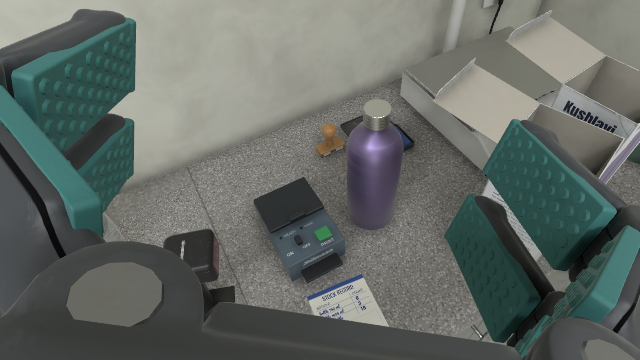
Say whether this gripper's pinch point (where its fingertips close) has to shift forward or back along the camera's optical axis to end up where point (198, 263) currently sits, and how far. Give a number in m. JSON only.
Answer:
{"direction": "forward", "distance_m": 0.400}

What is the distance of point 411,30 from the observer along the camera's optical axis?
95.5 cm

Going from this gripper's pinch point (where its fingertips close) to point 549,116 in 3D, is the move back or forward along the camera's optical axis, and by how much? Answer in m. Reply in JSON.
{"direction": "forward", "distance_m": 0.414}

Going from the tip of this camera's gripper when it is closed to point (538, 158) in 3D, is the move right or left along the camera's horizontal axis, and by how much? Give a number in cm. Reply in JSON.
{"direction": "right", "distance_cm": 6.1}

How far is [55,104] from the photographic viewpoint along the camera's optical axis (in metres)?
0.077

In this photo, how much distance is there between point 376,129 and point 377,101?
0.138ft

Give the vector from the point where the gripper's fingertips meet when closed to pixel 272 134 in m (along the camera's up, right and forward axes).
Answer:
(0.097, -0.112, 0.817)

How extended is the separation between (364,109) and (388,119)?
3.8cm

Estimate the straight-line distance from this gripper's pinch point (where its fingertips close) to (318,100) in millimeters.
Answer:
855

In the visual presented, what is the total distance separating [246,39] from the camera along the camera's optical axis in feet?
2.496

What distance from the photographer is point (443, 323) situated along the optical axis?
25.55 inches

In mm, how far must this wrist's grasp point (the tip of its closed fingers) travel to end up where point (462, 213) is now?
57

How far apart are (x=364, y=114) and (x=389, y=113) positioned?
36mm

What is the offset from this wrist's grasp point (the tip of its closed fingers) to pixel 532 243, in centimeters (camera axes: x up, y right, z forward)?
(-10.1, 30.1, 43.5)

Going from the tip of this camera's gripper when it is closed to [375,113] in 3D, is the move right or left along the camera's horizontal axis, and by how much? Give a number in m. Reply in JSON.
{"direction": "right", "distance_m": 0.081}

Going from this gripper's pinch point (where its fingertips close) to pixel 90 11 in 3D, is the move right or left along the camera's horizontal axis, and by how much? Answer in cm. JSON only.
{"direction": "left", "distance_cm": 5.6}

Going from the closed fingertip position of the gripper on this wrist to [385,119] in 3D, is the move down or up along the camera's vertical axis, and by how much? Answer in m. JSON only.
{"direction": "up", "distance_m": 0.076}

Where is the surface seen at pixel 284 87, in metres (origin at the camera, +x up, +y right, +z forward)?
(0.205, -0.079, 0.886)

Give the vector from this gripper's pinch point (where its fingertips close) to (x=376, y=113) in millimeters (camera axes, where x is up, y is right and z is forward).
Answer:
(85, 82, 446)

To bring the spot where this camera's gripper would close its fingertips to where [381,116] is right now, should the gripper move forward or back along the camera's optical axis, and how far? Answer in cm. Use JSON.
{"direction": "forward", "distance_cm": 44.2}
